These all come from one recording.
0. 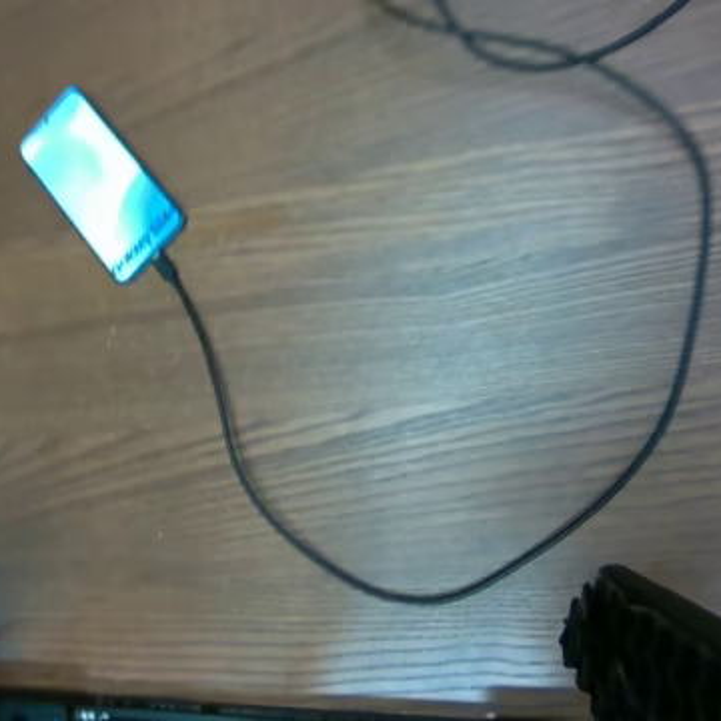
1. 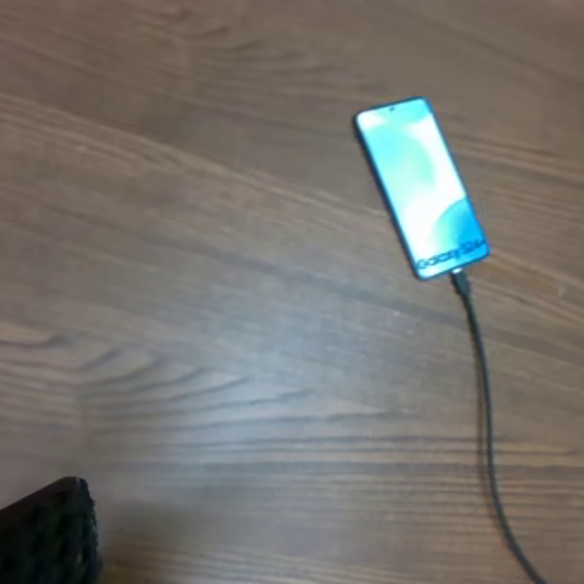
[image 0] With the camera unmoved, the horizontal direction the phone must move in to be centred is right.
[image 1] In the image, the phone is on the right.
